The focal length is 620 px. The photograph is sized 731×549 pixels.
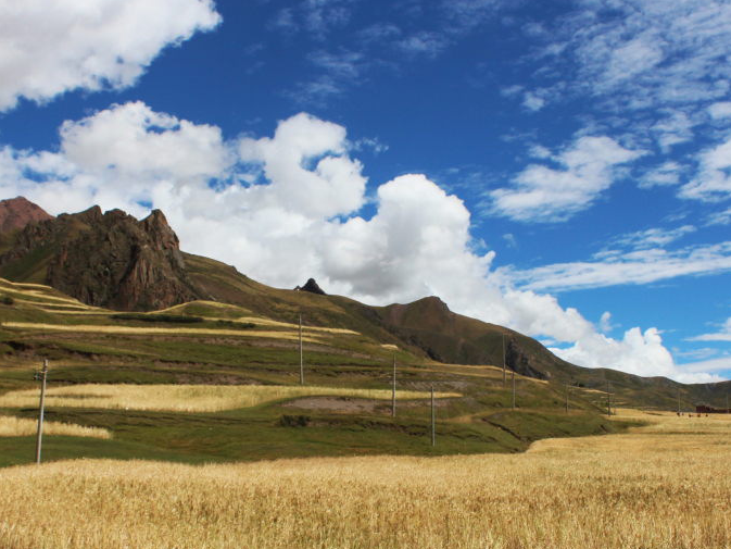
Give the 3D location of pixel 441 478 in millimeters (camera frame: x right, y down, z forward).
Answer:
(3886, 10633, 31932)

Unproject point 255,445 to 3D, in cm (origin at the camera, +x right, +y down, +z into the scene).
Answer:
(-1069, 1665, 5888)

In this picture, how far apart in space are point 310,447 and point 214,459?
12.7 m

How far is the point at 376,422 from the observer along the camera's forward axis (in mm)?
73386

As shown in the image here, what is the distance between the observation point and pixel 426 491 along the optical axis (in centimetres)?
2498

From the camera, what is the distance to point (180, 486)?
82.3 ft

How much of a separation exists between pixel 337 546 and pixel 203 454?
4055 cm

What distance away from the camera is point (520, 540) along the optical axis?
677 inches

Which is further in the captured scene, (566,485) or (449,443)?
(449,443)

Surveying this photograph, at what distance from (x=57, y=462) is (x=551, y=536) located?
31.1 meters

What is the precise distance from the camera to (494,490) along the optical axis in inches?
999

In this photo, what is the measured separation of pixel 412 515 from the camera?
19359 millimetres

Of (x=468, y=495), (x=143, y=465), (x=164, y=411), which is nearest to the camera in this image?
(x=468, y=495)

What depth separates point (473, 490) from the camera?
83.8 ft

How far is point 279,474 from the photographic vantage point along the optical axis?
33.4 metres

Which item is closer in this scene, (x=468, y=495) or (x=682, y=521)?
(x=682, y=521)

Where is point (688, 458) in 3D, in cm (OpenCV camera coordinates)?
(2619, 1511, 5167)

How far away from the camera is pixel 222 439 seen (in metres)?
60.1

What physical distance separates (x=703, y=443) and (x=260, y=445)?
176 feet

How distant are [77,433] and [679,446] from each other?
2582 inches

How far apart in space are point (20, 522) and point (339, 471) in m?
22.3

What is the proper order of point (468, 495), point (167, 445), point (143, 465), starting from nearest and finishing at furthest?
point (468, 495)
point (143, 465)
point (167, 445)

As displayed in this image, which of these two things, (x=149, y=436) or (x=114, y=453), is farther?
(x=149, y=436)
